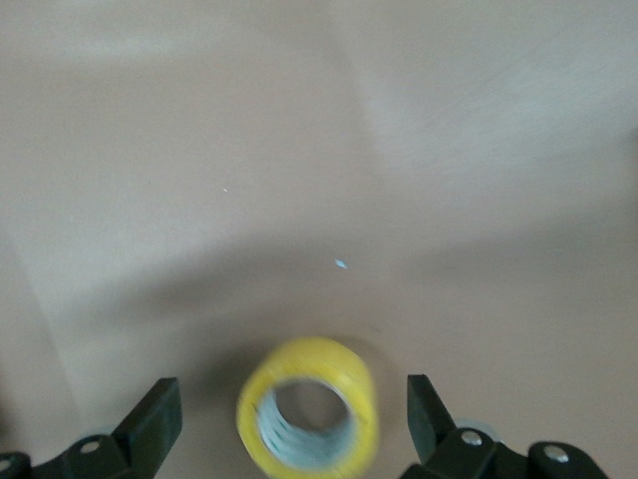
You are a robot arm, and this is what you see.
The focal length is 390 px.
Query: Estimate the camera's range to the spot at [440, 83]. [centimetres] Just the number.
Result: 31.4
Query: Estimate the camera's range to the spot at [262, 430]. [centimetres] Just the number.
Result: 29.4
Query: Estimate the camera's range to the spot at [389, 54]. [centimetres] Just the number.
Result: 31.7
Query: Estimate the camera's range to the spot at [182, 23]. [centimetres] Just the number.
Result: 33.5
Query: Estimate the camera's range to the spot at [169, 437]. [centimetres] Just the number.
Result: 13.9
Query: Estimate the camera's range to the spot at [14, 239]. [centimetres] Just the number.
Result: 37.4
